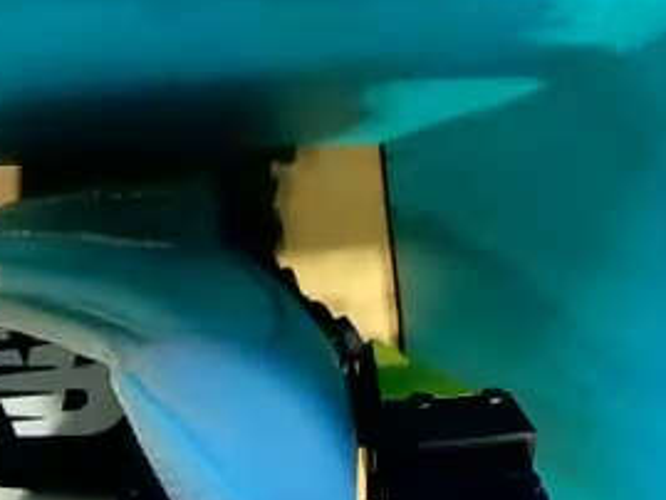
Where along the depth axis is the shoebox at (169, 6), counting from the camera? Round it.
Answer: 2 inches
What is the Euclidean distance between the spot at (256, 157) and the shoebox at (169, 6)?
[A] 2 inches [B] 5 inches
Answer: B
Need depth of the spot at (449, 224) from the camera.
[A] 3 inches [B] 6 inches [C] 12 inches
Answer: B
Give me the range from the camera to the spot at (407, 164).
[A] 6 inches [B] 12 inches
Answer: A
Does the spot at (595, 201) lie farther from the camera than the spot at (397, 332)?
[A] No [B] Yes
Answer: A
Of the spot at (256, 157) and the spot at (620, 417), which lies nearer to the camera?
[A] the spot at (256, 157) [B] the spot at (620, 417)
Answer: B
How far does the camera sit from the spot at (503, 102)?
[A] 7 inches [B] 2 inches [C] 4 inches
Answer: C
